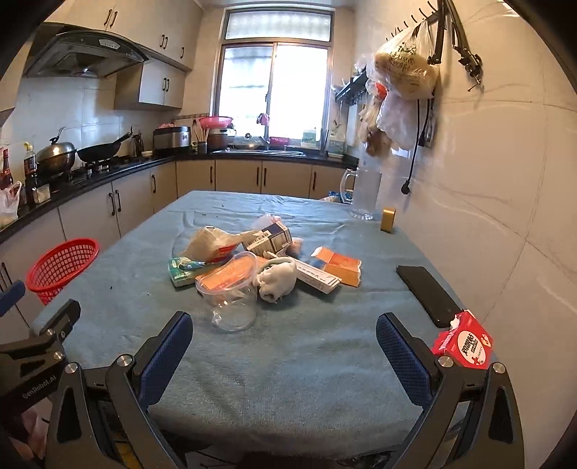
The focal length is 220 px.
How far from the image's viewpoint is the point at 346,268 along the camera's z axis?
34.5 centimetres

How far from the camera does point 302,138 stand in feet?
6.466

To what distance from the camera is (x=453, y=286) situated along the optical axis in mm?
475

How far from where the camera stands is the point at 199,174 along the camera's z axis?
62.98 inches

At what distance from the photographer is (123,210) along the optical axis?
102.3cm

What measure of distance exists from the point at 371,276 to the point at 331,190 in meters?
1.356

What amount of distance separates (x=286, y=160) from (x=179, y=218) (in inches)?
47.61

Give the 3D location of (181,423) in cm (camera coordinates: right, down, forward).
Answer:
(-8.7, 14.9, 12.9)

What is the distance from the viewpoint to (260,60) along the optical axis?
5.435 ft

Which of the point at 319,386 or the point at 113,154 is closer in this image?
the point at 319,386

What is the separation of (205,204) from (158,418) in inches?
22.97

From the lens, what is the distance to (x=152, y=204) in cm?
133.4

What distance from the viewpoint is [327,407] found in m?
0.159

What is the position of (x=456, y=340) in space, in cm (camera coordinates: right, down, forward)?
(21.5, 11.5, 19.6)

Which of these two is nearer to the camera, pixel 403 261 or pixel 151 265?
pixel 151 265

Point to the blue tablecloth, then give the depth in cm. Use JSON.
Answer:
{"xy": [288, 379], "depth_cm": 18.4}

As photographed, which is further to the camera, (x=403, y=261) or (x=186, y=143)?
(x=186, y=143)

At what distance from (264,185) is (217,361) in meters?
1.558
